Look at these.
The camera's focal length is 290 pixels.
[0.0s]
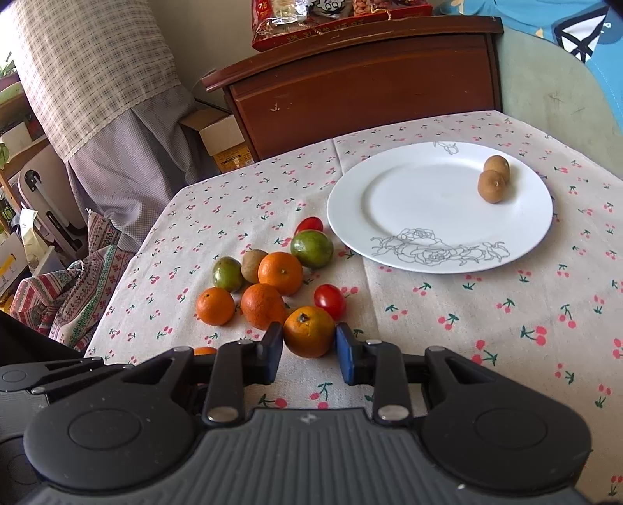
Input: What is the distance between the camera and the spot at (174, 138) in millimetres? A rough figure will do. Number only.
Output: 554
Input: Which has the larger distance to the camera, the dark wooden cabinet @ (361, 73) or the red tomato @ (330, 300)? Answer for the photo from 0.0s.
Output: dark wooden cabinet
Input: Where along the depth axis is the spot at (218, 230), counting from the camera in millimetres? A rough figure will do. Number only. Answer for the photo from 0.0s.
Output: 322
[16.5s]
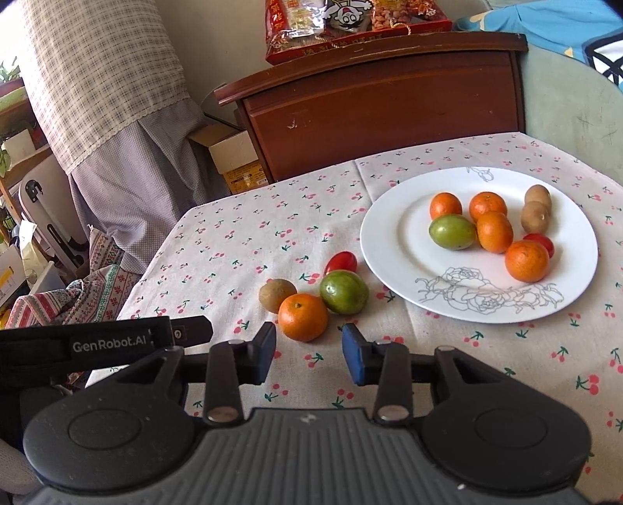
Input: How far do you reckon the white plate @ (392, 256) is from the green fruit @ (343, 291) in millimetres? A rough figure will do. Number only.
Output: 54
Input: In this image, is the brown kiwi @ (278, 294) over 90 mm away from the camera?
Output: Yep.
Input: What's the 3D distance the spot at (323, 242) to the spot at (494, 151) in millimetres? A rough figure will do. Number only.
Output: 276
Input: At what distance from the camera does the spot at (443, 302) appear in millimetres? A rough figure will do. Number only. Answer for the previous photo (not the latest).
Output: 164
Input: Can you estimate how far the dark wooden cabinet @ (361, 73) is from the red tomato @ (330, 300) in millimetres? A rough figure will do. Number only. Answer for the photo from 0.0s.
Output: 366
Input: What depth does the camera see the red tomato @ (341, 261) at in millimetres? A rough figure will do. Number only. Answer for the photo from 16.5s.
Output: 213
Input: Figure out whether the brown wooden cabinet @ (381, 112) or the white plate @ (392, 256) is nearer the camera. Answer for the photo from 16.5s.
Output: white plate
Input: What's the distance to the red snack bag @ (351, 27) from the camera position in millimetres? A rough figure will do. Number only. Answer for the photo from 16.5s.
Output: 432
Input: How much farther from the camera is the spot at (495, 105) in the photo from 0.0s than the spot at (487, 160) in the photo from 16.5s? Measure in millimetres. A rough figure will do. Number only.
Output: 66
